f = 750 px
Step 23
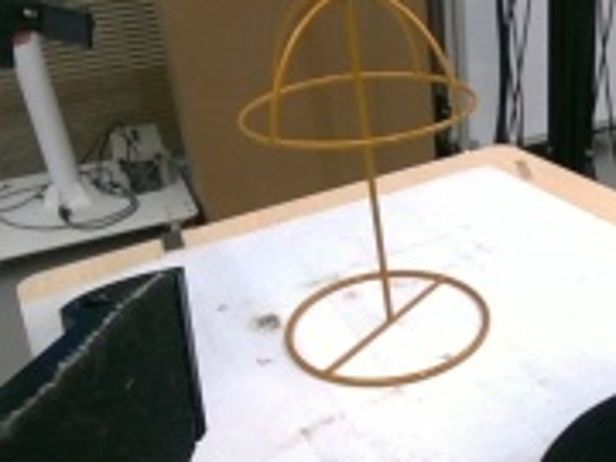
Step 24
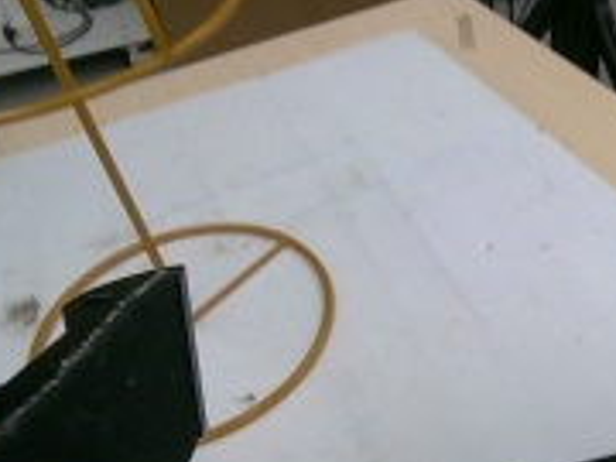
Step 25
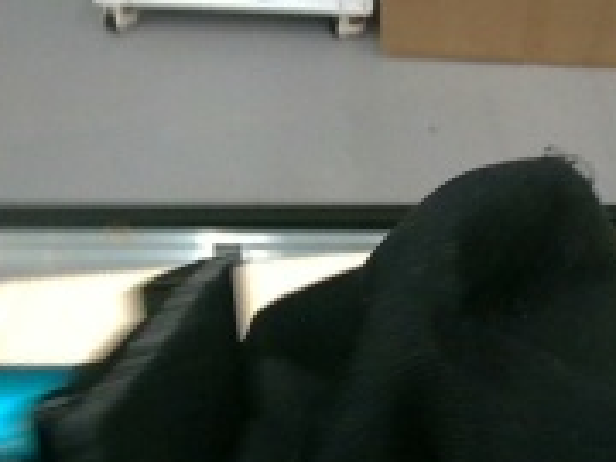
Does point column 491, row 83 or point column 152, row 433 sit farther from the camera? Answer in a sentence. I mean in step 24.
Looking at point column 491, row 83 and point column 152, row 433, the one further back is point column 491, row 83.
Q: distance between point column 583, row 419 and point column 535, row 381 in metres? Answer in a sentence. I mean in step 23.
The 3D distance between point column 583, row 419 and point column 535, row 381 comes to 0.053 metres.
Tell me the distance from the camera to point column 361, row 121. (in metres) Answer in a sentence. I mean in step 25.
The distance from the camera to point column 361, row 121 is 1.725 metres.
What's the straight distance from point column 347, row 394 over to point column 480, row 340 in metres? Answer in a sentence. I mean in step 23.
The 3D distance between point column 347, row 394 and point column 480, row 340 comes to 0.107 metres.
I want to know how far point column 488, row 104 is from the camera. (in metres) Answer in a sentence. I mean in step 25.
The range from the camera to point column 488, row 104 is 1.761 metres.
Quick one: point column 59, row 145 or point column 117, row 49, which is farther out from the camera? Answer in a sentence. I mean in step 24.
Of point column 117, row 49 and point column 59, row 145, the more distant from the viewpoint is point column 117, row 49.
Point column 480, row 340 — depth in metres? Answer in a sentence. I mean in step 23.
Point column 480, row 340 lies at roughly 0.531 metres from the camera.
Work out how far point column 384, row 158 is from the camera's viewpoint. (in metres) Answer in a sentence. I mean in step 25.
In camera coordinates, point column 384, row 158 has a depth of 1.624 metres.
